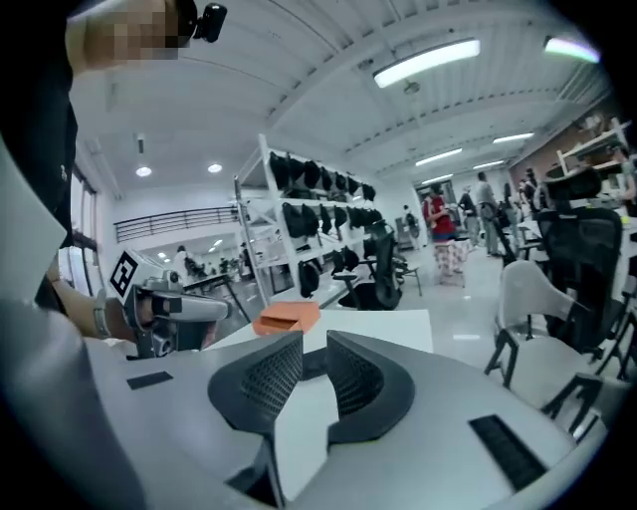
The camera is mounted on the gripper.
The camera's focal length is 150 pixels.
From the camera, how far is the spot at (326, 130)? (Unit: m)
2.13 metres

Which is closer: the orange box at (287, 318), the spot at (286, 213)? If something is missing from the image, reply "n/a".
the orange box at (287, 318)

